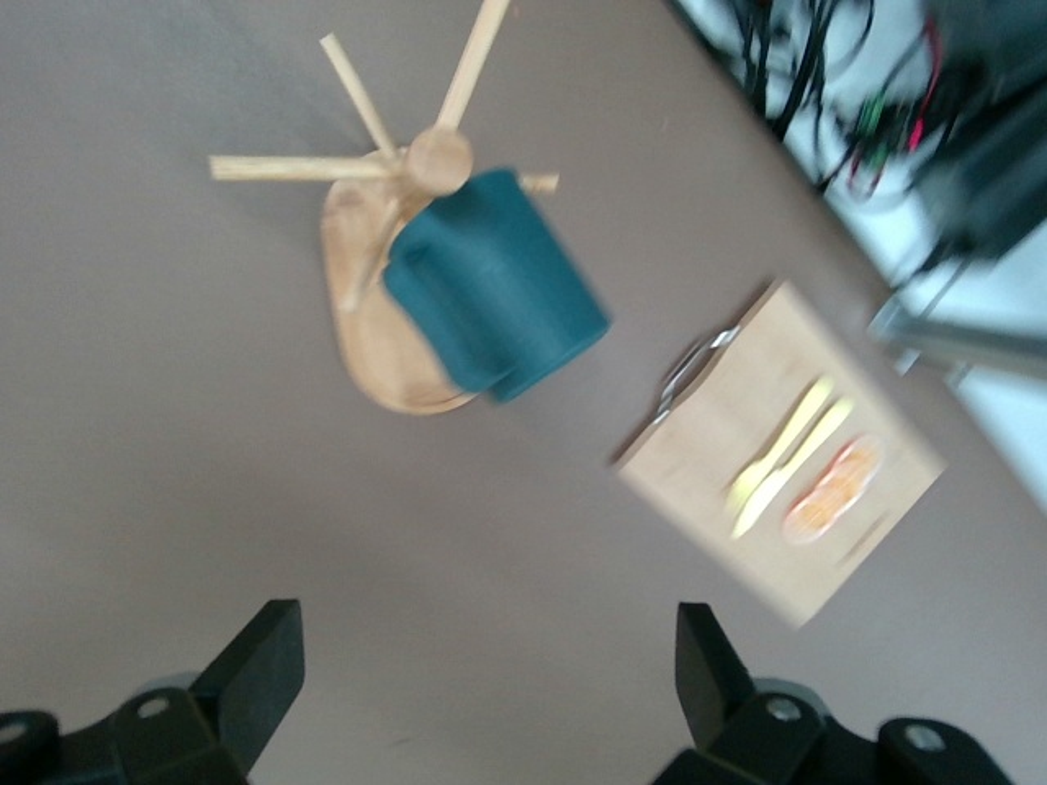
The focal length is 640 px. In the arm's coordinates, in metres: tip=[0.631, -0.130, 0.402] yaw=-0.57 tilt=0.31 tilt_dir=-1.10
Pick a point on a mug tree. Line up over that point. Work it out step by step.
Mug tree: pixel (386, 337)
Where the gripper would land: (390, 367)
Gap right in the picture: about -0.002 m
Gap up in the picture: about 0.025 m
Picture right, in the arm's axes = (cos(yaw), sin(yaw)) = (cos(-0.57), sin(-0.57)) = (0.842, -0.540)
Picture up, in the arm's axes = (-sin(yaw), cos(yaw)) = (0.540, 0.842)
Move = gap right * picture right + gap up * picture up = -0.002 * (0.842, -0.540) + 0.025 * (0.540, 0.842) = (0.012, 0.022) m
New position = tip + move = (0.631, -0.130) + (0.012, 0.022) = (0.643, -0.108) m
Length of the move = sqrt(0.012^2 + 0.022^2) = 0.025 m
Lined up before moving (within 0.02 m)? 0.025 >= 0.02, so no
